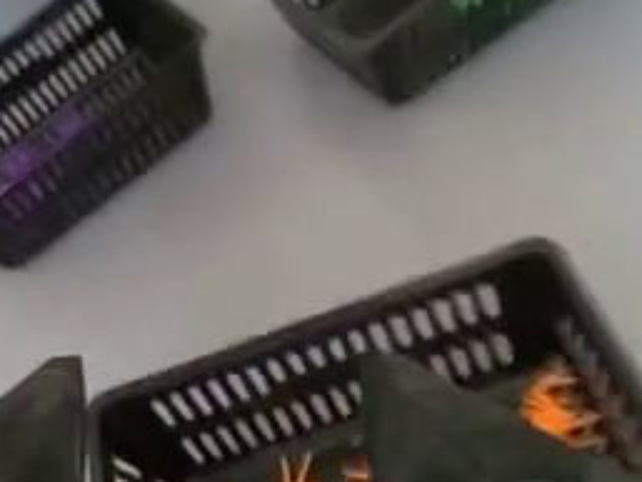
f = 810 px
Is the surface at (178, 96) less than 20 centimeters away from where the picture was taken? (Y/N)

N

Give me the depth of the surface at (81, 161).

About 35.3 centimeters

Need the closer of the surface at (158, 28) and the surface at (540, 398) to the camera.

The surface at (540, 398)

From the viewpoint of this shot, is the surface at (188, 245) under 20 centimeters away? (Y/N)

N

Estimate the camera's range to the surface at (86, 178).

About 36.1 centimeters

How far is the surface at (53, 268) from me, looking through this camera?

About 37.7 centimeters

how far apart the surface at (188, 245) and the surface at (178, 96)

About 7.0 centimeters

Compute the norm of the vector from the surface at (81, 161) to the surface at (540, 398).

About 21.1 centimeters

